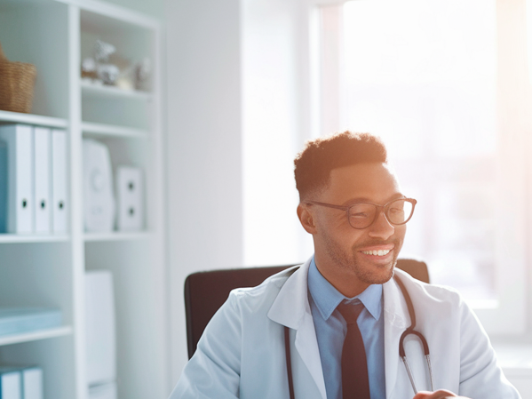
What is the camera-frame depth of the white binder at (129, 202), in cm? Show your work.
Edges: (130, 165), (129, 231)
Physical size across the view ≈ 23.8 cm
Size in the image = √((130 - 129)² + (231 - 165)²) = 66 px
Focal length ≈ 840 px
Depth = focal length · physical size / size in the image = 840 · 23.8 / 66 = 302.9 cm
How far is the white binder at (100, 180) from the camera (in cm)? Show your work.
Edges: (97, 141), (98, 232)
Physical size across the view ≈ 31.6 cm
Size in the image = √((98 - 97)² + (232 - 141)²) = 91 px
Depth = focal length · physical size / size in the image = 840 · 31.6 / 91 = 291.7 cm
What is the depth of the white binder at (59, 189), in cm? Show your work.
Edges: (59, 130), (60, 235)
Physical size across the view ≈ 34.6 cm
Size in the image = √((60 - 59)² + (235 - 130)²) = 105 px
Depth = focal length · physical size / size in the image = 840 · 34.6 / 105 = 276.8 cm
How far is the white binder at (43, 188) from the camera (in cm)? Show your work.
Edges: (42, 127), (42, 235)
Physical size across the view ≈ 34.4 cm
Size in the image = 235 - 127 = 108 px
Depth = focal length · physical size / size in the image = 840 · 34.4 / 108 = 267.6 cm
